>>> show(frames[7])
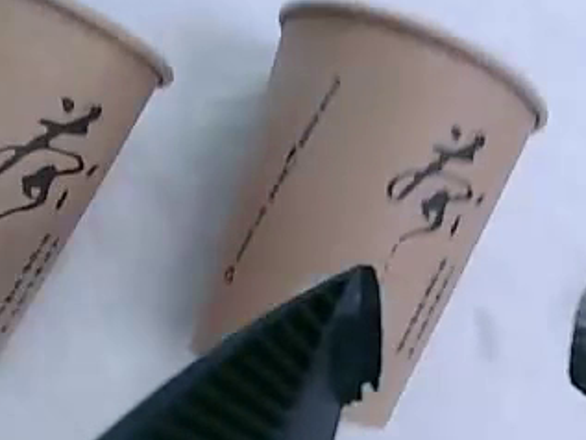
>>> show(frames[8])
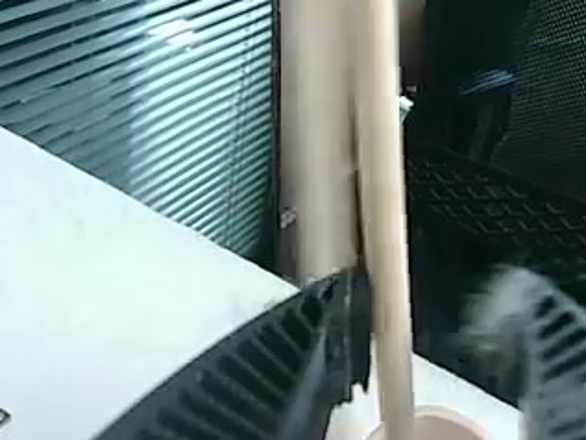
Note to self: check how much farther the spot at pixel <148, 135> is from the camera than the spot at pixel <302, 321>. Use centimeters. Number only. 89.4
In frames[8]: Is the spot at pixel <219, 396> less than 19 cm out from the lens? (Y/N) Y
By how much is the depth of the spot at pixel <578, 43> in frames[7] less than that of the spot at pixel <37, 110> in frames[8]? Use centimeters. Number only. 60.4
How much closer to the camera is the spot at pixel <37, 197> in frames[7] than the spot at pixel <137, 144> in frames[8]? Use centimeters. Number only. 82.5
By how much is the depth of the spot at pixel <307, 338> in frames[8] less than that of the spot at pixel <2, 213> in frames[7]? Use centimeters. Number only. 6.1
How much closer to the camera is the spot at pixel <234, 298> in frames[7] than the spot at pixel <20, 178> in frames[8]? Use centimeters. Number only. 32.6
